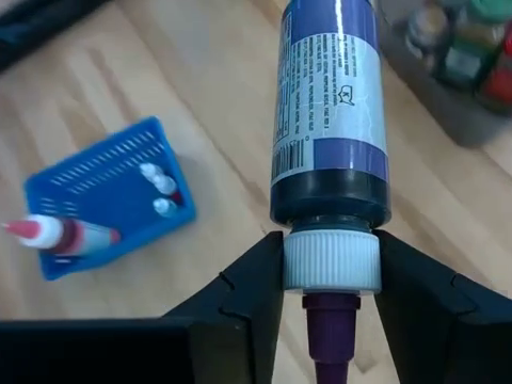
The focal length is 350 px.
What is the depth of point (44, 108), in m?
0.45
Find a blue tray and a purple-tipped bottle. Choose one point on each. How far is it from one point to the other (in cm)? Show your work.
Blue tray: pixel (95, 190), depth ≈ 39.3 cm
Purple-tipped bottle: pixel (330, 193), depth ≈ 8.6 cm
Offset across the image ≈ 24.5 cm
Depth offset = 39.3 - 8.6 = 30.7 cm
Total distance = √(offset across the image² + depth offset²) = √(24.5² + 30.7²) = 39.3 cm
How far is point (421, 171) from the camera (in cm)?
35.6
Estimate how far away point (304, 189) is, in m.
0.09
